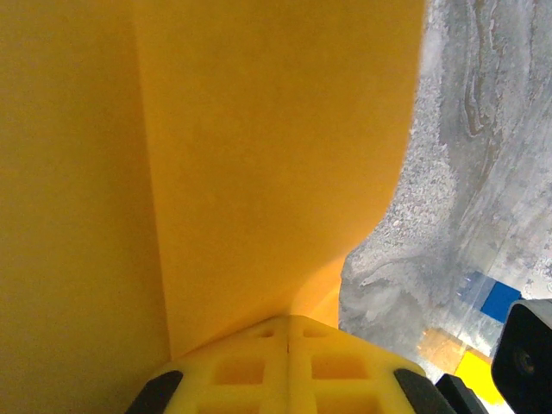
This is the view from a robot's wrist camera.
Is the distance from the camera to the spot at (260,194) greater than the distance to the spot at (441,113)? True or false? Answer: False.
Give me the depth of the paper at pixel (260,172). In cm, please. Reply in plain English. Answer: Depth: 6.6 centimetres.
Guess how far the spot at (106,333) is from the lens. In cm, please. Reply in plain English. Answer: It's about 5.7 centimetres away.
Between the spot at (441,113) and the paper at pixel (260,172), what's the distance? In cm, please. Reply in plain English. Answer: Looks like 7.6 centimetres.
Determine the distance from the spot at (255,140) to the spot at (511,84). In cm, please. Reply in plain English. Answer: About 13.9 centimetres.
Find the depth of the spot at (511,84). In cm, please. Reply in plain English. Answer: The spot at (511,84) sits about 14.4 centimetres away.
